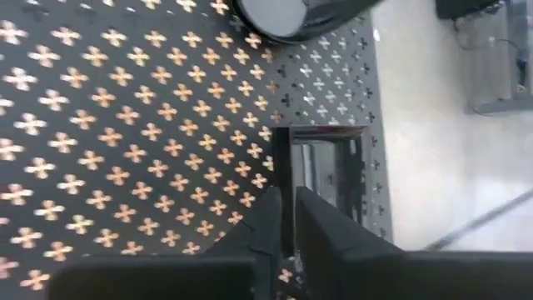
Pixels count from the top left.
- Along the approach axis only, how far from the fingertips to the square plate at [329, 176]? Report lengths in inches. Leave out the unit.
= 2.0
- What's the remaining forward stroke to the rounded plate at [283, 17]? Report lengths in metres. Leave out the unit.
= 0.061
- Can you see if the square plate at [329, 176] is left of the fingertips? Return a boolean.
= False
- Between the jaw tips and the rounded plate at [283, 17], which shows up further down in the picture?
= The jaw tips
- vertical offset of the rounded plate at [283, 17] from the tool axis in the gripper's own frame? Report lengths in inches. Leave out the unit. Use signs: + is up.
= 2.8
